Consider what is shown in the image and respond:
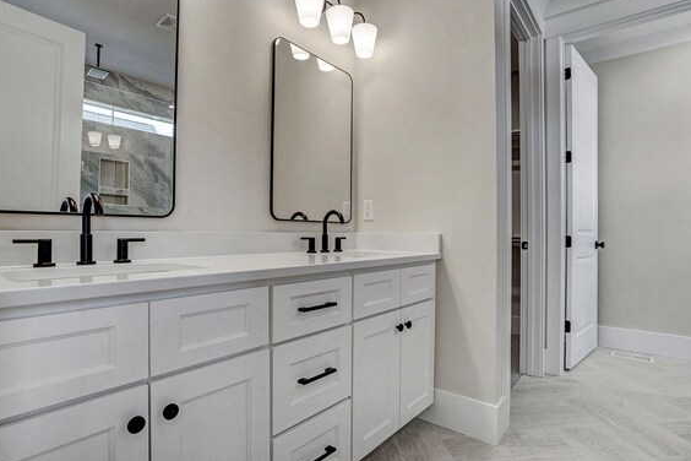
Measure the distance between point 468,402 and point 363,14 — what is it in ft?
7.16

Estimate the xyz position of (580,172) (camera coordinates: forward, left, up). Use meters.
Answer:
(2.61, -1.66, 0.41)

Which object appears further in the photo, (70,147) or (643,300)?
(643,300)

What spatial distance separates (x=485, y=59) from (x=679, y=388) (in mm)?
2272

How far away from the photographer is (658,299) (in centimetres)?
285

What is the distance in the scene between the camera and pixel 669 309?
280 cm

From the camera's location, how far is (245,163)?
5.54ft

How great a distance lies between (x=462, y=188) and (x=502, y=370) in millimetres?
884

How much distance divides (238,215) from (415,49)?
4.10ft

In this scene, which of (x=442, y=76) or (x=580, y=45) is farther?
(x=580, y=45)

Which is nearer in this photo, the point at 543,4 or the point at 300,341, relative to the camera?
the point at 300,341

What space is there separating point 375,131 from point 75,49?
136 centimetres

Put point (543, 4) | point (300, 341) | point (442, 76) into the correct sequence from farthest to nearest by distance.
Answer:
point (543, 4) > point (442, 76) > point (300, 341)

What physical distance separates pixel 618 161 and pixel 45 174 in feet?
12.1

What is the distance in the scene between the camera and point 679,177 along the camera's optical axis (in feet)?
9.15

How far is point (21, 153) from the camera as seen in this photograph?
116cm

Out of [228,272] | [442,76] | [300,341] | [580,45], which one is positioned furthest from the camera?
[580,45]

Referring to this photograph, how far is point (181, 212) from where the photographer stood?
148cm

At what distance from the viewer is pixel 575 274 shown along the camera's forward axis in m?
2.54

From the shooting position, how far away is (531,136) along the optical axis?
248 centimetres

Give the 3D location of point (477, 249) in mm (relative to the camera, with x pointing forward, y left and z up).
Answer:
(1739, -614, -89)

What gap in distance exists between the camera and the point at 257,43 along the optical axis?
5.73ft

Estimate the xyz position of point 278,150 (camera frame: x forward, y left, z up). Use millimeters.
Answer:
(1814, 311, 377)
